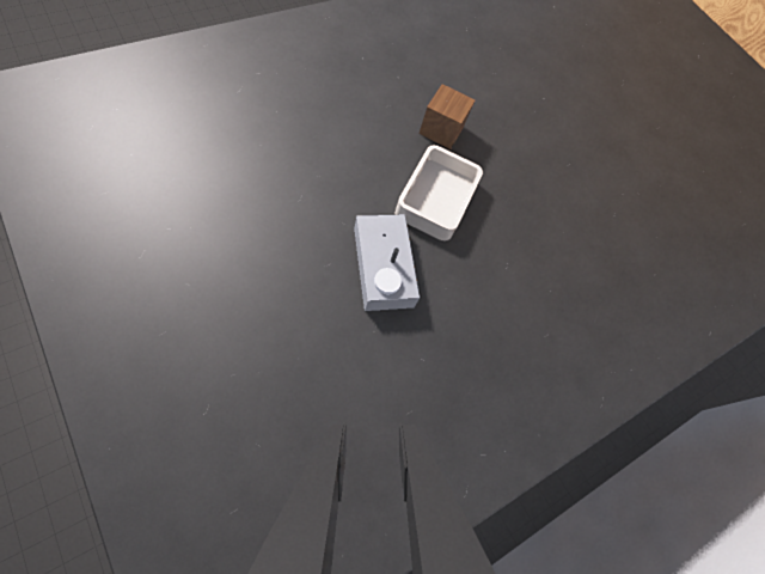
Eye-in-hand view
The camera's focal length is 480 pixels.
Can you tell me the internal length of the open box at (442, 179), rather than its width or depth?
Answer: 9.3 cm
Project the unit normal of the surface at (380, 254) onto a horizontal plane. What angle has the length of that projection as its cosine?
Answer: 90°
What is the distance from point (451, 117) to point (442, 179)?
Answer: 7.3 cm
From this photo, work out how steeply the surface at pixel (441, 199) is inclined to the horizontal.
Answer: 0°
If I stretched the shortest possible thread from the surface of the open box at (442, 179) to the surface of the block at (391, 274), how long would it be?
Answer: 0.9 cm
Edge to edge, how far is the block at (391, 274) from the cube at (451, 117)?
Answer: 13.9 cm
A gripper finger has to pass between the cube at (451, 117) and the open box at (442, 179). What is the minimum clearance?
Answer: 2.8 cm
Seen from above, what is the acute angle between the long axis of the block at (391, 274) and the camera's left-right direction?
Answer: 82°
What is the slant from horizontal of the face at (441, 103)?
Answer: 0°
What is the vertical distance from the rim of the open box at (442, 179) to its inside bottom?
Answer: 2.1 cm
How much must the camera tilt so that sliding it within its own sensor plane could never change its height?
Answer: 26°
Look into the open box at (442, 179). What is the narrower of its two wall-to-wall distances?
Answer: 6.3 cm
